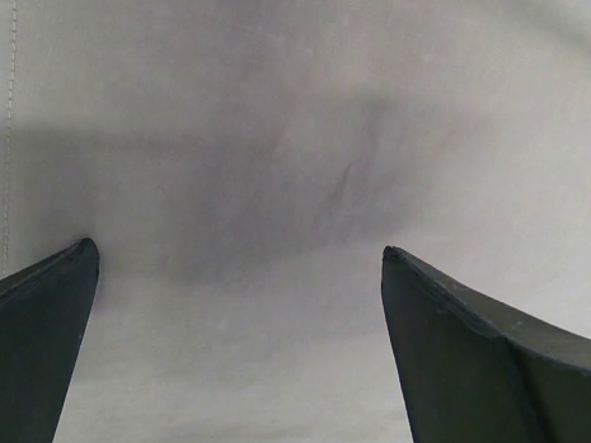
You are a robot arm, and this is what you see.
The image puts the spot at pixel (x=291, y=340) at a depth of 0.194m.
The spot at pixel (x=299, y=258) appears at a camera distance of 0.177m.
When the spot at pixel (x=348, y=385) and the spot at pixel (x=29, y=380) are compared by camera distance, the farther is the spot at pixel (x=348, y=385).
The camera sees the spot at pixel (x=489, y=396) at a depth of 0.083m.
Looking through the camera, the spot at pixel (x=78, y=117) is about 0.130m away.
The distance between the lens and the spot at pixel (x=17, y=88) is 0.121m.
